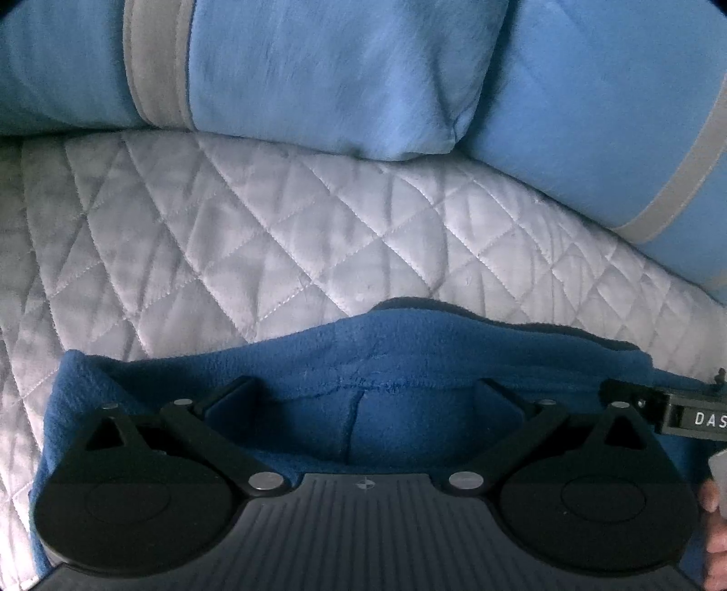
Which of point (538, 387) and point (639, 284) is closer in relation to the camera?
point (538, 387)

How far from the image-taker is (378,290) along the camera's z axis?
0.525 feet

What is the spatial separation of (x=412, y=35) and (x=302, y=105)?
0.232 ft

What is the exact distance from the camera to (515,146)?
0.187 meters

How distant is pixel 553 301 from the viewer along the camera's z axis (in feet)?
0.610

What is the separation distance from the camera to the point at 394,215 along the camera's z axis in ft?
0.579

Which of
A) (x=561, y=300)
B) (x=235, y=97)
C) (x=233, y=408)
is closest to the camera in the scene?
(x=233, y=408)

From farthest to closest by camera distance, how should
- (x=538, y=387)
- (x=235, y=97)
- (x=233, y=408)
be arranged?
(x=235, y=97) → (x=538, y=387) → (x=233, y=408)

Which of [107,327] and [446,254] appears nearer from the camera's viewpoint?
[107,327]

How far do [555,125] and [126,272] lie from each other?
0.848 ft

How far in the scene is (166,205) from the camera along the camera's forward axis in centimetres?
15.2

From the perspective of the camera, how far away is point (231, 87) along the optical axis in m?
0.144

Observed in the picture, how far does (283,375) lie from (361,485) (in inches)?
2.90

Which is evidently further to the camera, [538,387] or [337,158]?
[337,158]

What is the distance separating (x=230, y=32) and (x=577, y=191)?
0.799 ft

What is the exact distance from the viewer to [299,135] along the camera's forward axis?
17.7 centimetres

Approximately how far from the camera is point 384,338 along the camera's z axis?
0.128m

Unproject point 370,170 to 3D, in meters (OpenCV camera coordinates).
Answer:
(0.003, -0.077, 0.183)

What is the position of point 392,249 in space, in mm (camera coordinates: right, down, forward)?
(14, -27, 169)

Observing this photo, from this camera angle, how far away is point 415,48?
0.127 m

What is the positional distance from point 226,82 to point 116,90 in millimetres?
76

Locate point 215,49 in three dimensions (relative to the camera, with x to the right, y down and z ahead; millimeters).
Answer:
(-77, -129, 121)

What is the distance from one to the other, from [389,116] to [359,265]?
8.3 centimetres
